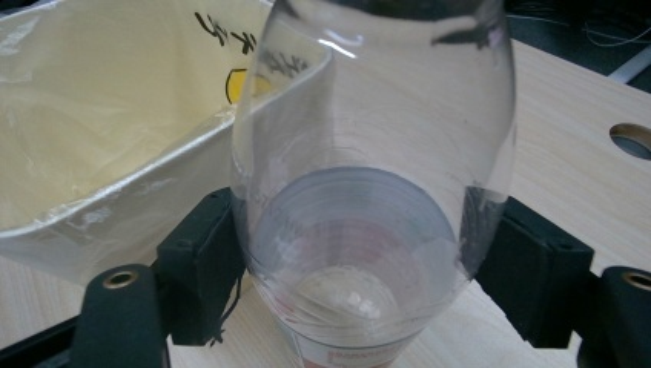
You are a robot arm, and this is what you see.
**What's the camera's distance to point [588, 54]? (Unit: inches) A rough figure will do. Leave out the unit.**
60

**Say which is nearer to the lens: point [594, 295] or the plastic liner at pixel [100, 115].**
point [594, 295]

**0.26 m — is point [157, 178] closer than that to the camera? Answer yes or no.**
yes

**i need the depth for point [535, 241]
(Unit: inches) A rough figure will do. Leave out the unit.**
3

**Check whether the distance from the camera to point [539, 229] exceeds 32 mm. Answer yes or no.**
yes

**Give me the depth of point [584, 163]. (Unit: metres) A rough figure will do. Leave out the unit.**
0.30

